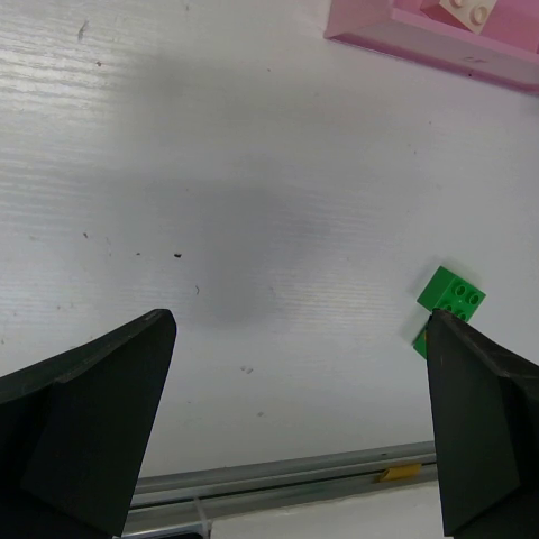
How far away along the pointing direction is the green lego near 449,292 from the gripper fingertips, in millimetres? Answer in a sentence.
Counting only the direction the gripper points, the green lego near 449,292 is ahead of the jaw tips by 108 mm.
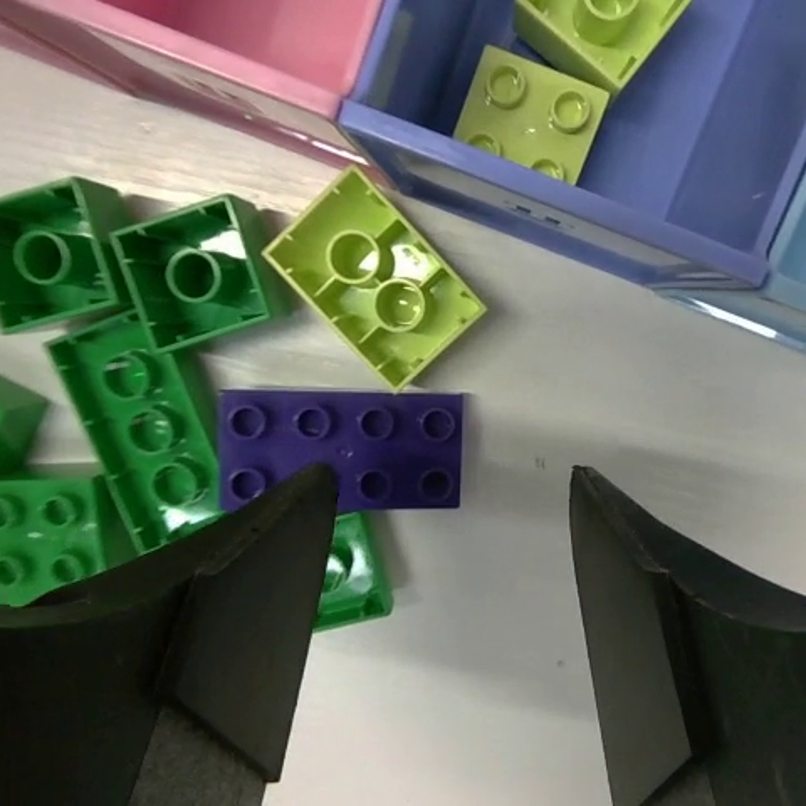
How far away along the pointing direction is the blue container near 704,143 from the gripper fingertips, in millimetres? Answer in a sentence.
Counting only the direction the gripper points, the blue container near 704,143 is ahead of the jaw tips by 78 mm.
